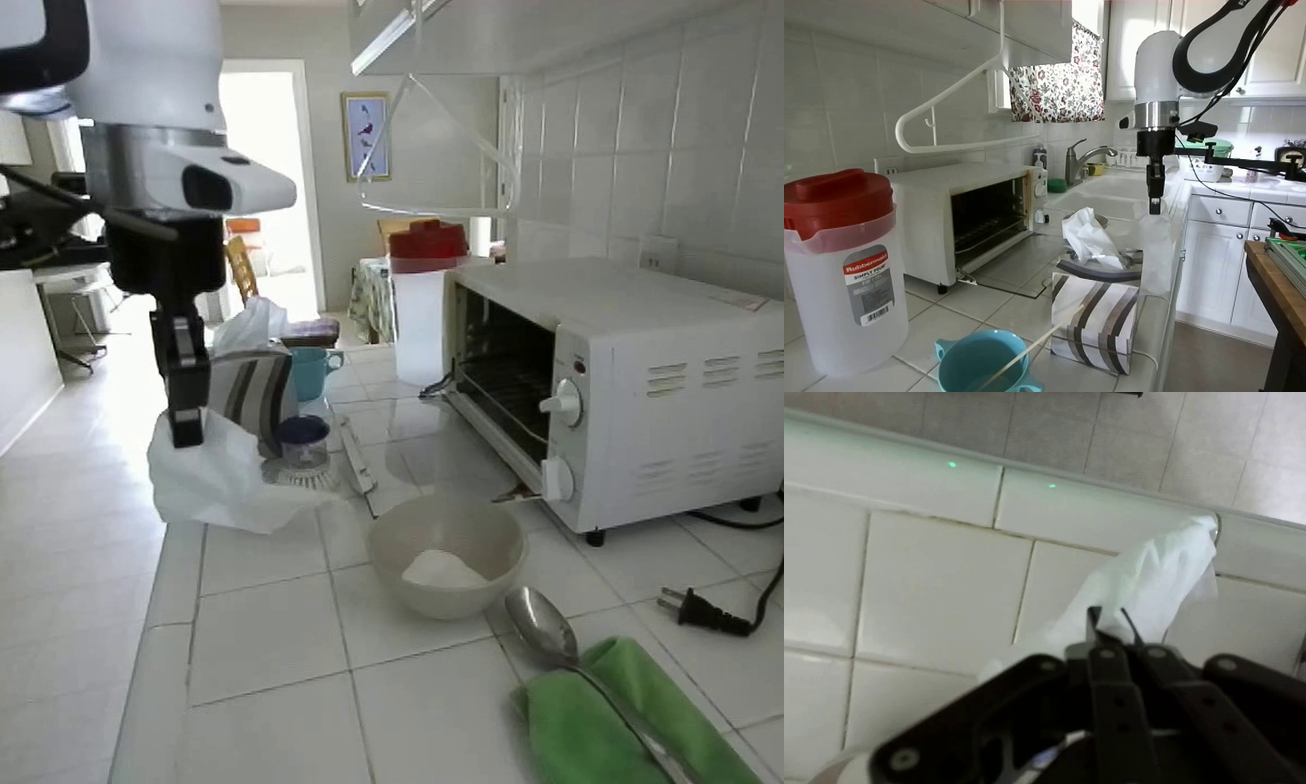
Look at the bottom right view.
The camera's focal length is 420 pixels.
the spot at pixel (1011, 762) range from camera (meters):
0.108
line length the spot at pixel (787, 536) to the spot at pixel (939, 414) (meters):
0.998
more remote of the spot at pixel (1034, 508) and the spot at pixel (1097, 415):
spot at pixel (1097, 415)
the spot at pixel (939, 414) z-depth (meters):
1.165
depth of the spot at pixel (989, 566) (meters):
0.298
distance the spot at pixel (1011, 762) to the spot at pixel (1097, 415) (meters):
1.234
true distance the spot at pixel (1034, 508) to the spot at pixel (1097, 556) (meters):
0.057
